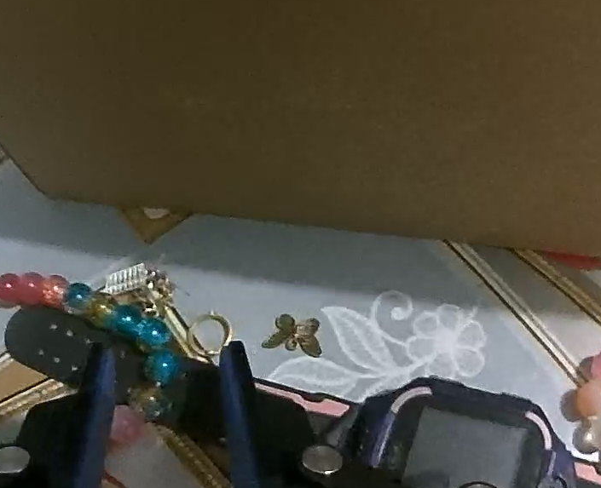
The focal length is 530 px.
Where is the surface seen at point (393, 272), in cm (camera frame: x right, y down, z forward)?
(2.7, 0.8, 15.0)

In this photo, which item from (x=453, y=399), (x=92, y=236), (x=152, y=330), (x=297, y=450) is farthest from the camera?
(x=92, y=236)

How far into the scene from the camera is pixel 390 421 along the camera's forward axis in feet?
0.378

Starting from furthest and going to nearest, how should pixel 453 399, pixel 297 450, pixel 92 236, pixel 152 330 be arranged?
pixel 92 236 → pixel 152 330 → pixel 453 399 → pixel 297 450

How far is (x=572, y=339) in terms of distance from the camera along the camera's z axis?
13.6 centimetres

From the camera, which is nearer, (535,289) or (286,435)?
(286,435)

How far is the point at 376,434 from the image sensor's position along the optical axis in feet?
0.375

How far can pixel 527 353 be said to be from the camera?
0.135 meters

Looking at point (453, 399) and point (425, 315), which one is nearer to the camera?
point (453, 399)

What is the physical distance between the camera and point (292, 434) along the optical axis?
90 millimetres

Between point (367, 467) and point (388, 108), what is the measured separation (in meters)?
0.070

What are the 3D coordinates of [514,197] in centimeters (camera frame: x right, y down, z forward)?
(5.5, -1.1, 12.5)

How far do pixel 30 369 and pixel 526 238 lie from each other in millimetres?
152

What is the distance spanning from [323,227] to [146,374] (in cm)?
6.7

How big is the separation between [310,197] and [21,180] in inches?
4.60

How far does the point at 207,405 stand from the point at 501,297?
0.286ft

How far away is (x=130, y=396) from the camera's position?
0.131 metres

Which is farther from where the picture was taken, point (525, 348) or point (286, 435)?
point (525, 348)

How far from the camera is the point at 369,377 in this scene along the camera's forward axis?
13.6 centimetres

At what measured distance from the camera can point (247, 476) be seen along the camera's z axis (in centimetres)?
8.1

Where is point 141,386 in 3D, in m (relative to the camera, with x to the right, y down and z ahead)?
(-0.041, 0.039, 0.132)

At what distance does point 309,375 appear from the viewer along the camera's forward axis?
13.7 centimetres
